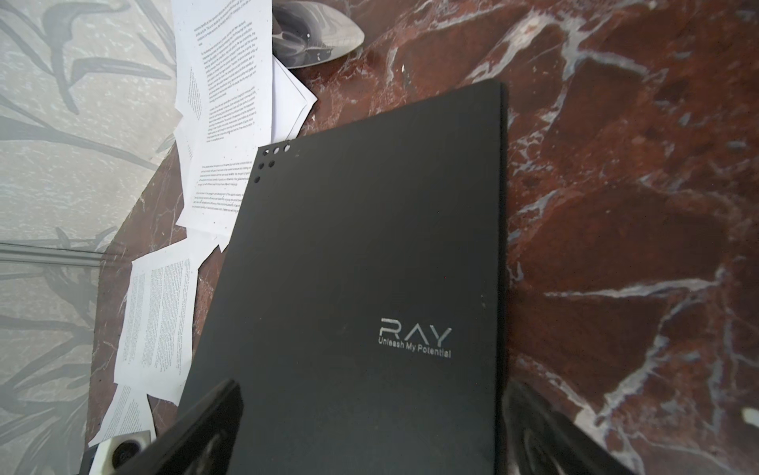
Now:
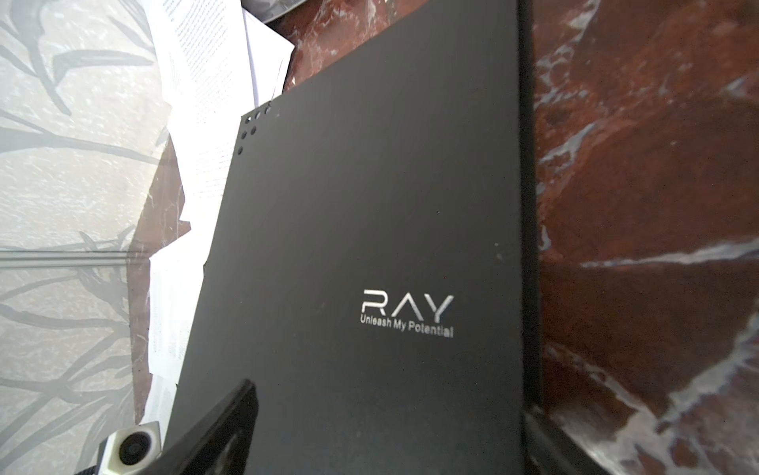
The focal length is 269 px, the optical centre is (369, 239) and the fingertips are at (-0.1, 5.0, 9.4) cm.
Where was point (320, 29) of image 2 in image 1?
[342, 80]
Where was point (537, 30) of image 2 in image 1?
[519, 117]
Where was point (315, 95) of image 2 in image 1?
[334, 145]
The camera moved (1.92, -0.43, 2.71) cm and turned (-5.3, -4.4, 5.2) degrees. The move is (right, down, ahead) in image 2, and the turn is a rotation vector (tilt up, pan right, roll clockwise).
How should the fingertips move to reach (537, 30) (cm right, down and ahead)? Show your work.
Match in image 1: (519, 117)
Lens distortion: small
Without the rotation = (519, 117) rotated by (5.3, 4.4, -5.2) degrees = (542, 63)
Shift in y = 63 - 30 = 33 px
Pixels from centre = 63 - 239 = -176 px
Depth = (focal length * move down - pixels from centre * move ahead) / shift = (269 * (-0.43) - (-176) * 2.71) / 33 = (-115.67 - (-476.96)) / 33 = 361.29 / 33 = 10.9 cm
Right of the camera ≈ 6.9 cm
Down from the camera ≈ -8.0 cm
Offset = (right, down, depth) - fingertips = (6.9, -8.0, 10.9) - (-0.1, 5.0, 9.4) = (7.0, -13.0, 1.5) cm
Between the fingers? no
